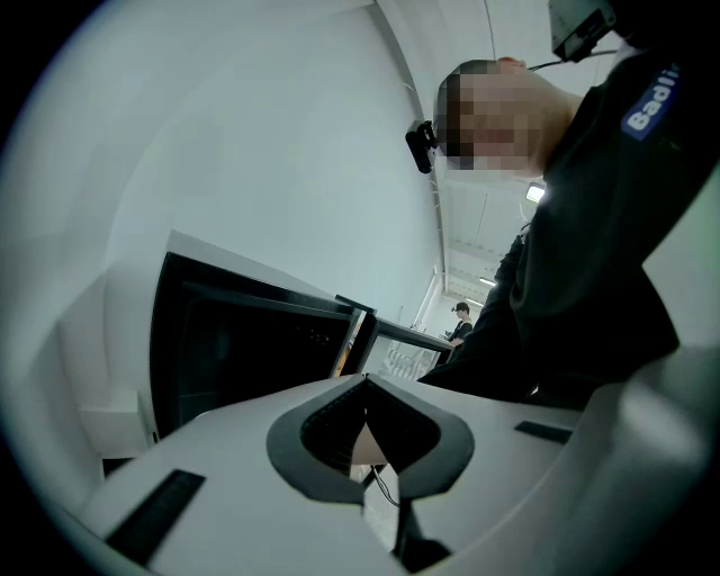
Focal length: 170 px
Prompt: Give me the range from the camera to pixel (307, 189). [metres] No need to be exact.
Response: Around 0.67 metres.

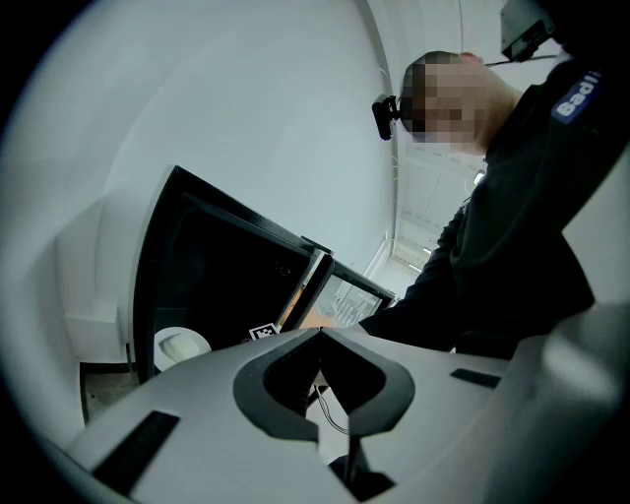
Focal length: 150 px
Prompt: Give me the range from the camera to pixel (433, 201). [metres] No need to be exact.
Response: Around 2.17 metres.

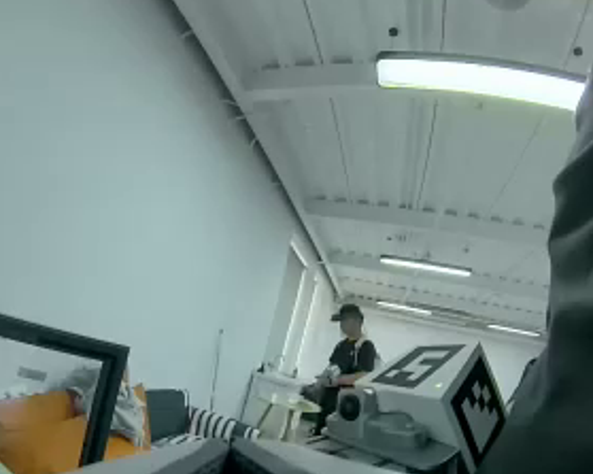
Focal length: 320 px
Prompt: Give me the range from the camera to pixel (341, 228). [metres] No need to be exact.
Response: Around 4.06 metres.

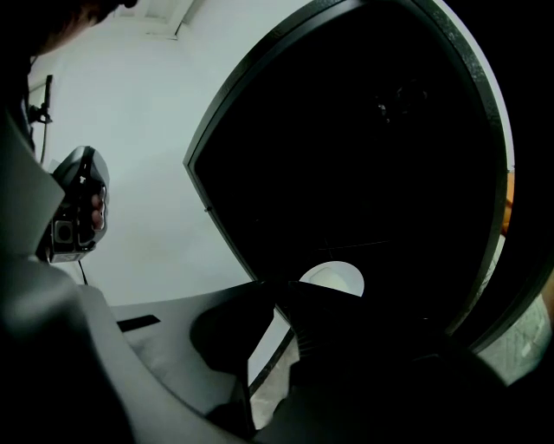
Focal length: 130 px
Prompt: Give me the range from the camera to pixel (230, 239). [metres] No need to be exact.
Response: Around 0.24 metres.

